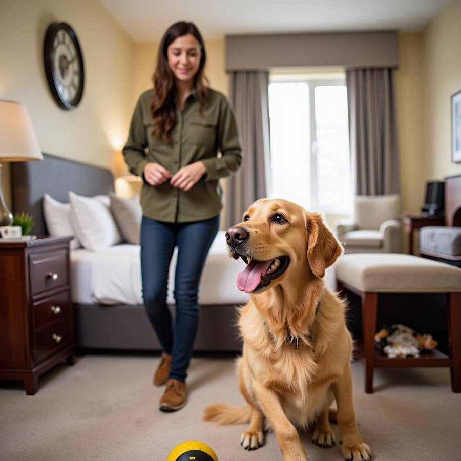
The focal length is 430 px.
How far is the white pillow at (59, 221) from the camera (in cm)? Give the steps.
Endpoints: (45, 193), (78, 248)
Actual size ~ 41.8 cm
Size in pixels = sqrt((78 - 45)**2 + (248 - 193)**2) = 64 px
Distance from the camera = focal length * actual size / size in pixels = 430 * 41.8 / 64 = 280.8 cm
